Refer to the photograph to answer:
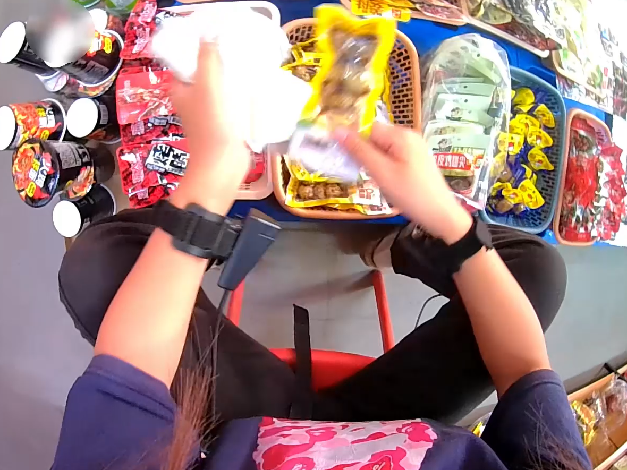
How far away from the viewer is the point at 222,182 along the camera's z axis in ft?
0.778

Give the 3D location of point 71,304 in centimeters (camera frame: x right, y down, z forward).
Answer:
(-22.5, 6.3, 24.0)

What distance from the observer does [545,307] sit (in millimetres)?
313

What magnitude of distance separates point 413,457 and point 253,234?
22.3 cm

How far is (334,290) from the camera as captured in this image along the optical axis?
33.11 inches

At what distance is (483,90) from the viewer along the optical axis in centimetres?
49.3

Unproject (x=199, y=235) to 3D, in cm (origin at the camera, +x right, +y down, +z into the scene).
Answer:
(-8.3, 0.0, 22.9)

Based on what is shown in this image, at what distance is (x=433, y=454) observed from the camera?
198mm

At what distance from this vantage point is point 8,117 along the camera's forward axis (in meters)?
0.288

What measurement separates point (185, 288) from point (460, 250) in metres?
0.234

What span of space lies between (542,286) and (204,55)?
1.344 feet

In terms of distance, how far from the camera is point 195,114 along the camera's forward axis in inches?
8.47

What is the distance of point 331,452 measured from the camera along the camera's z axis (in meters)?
0.227

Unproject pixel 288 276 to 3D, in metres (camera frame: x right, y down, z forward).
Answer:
(-0.062, 0.104, 0.810)

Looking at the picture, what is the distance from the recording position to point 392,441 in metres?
0.231
